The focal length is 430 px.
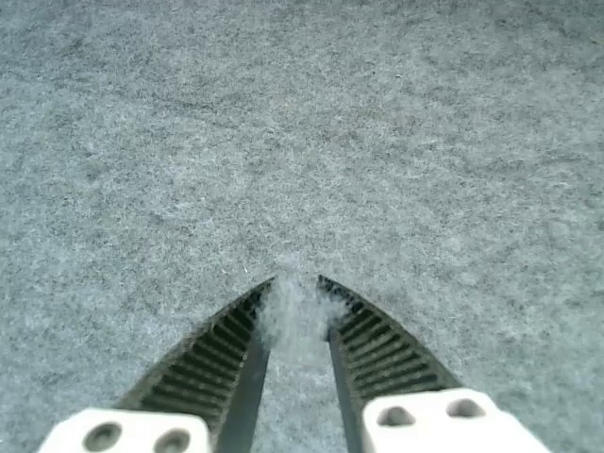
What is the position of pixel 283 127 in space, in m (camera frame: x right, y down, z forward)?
(-0.009, -0.046, 0.203)

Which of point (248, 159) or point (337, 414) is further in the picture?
point (248, 159)

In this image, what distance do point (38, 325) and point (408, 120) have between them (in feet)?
0.600

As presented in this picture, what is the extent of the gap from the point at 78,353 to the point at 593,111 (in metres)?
0.245

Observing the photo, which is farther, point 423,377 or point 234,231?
point 234,231

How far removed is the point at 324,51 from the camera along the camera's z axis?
8.65 inches

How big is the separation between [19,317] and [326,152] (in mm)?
148

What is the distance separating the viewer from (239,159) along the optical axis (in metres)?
0.198

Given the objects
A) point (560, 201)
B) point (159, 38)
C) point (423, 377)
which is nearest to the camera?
point (423, 377)

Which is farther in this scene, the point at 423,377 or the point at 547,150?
the point at 547,150

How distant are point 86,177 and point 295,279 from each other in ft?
0.366

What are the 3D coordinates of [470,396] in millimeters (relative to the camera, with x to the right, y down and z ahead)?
(30, 30, 75)

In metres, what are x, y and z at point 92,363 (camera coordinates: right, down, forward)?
(-0.081, 0.054, 0.167)

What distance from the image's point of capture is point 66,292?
0.179 m

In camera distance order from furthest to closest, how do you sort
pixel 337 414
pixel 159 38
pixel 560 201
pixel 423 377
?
pixel 159 38 > pixel 560 201 > pixel 337 414 > pixel 423 377

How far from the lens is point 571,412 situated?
14.8 cm

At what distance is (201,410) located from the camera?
0.082 metres

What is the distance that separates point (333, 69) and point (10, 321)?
18.4 centimetres

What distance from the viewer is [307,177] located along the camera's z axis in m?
0.192

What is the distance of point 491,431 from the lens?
68mm

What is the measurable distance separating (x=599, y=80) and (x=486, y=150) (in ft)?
0.225

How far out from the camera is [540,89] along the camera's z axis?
0.659ft

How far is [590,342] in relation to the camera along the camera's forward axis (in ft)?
0.513
